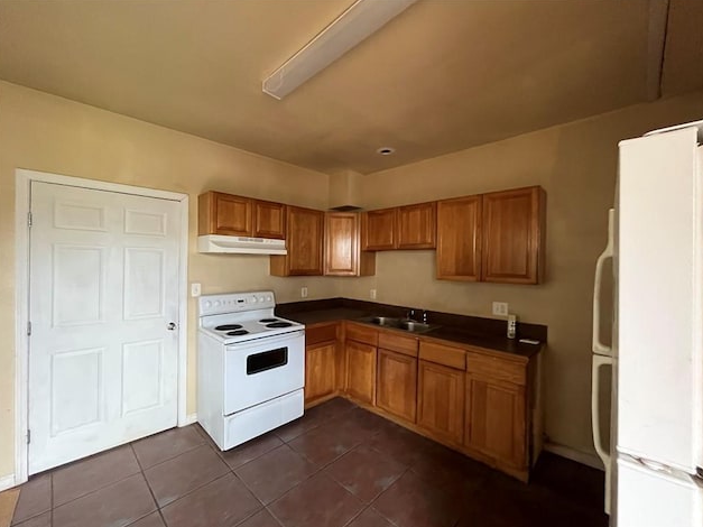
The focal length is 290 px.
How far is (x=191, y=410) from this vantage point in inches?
108

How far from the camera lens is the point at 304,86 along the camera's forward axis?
1965 millimetres

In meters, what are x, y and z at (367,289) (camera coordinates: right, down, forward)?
(0.20, 0.34, 3.80)

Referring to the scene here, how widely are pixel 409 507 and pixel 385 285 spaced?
2.18 metres

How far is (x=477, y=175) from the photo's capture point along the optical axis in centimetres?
290

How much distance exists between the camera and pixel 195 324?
2.78 metres

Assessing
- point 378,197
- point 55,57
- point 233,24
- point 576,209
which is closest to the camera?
point 233,24

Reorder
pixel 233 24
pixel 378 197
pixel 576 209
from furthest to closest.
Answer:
pixel 378 197 > pixel 576 209 > pixel 233 24

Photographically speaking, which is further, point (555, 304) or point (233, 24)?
point (555, 304)

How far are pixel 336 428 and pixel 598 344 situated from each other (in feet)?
7.21

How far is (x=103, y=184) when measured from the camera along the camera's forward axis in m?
2.30

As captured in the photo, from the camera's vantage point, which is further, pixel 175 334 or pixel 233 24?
pixel 175 334

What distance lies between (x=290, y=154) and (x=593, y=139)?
8.86 feet

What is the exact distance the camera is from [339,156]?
3269mm

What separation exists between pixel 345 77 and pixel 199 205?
1.81 m

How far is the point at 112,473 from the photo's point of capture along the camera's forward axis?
209cm

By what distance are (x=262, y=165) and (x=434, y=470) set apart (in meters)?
3.28

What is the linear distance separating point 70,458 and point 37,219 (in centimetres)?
177

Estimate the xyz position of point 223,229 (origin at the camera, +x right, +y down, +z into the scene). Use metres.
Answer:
(-1.16, -0.31, 2.68)

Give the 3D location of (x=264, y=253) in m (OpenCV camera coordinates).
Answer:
(-0.91, -0.10, 3.05)

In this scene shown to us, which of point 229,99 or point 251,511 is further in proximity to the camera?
point 229,99

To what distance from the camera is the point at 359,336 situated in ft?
10.1

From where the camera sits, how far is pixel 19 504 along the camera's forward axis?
5.94 ft
